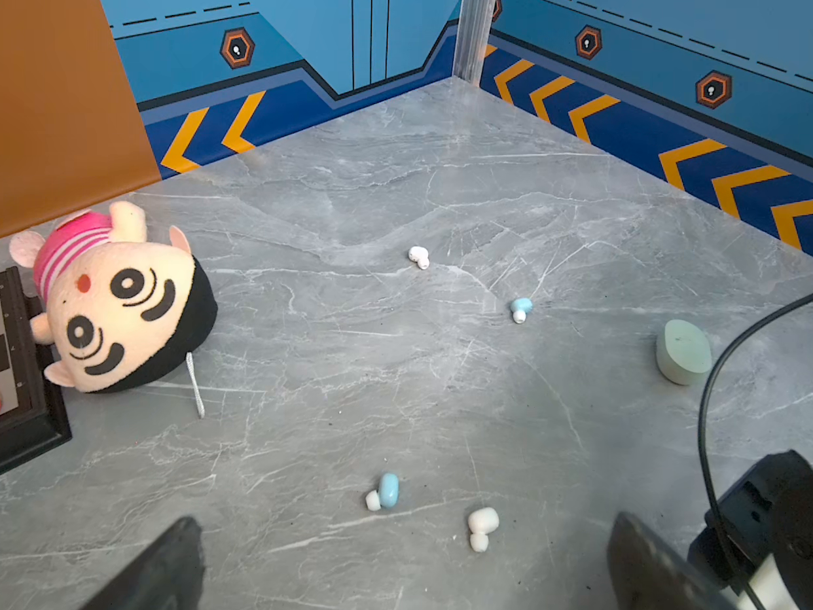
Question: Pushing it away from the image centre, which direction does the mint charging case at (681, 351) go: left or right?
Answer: right

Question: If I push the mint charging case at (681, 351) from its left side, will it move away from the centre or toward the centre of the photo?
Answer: away from the centre

